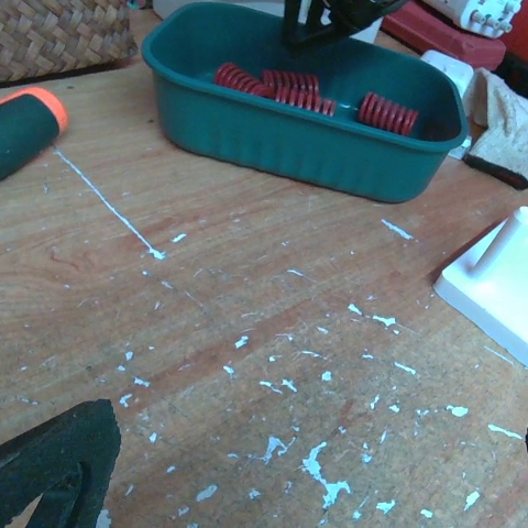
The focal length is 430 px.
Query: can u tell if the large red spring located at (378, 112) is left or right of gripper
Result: Right
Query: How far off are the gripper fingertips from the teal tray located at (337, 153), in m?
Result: About 0.240 metres
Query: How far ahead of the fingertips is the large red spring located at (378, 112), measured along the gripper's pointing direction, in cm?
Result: About 35.5 centimetres
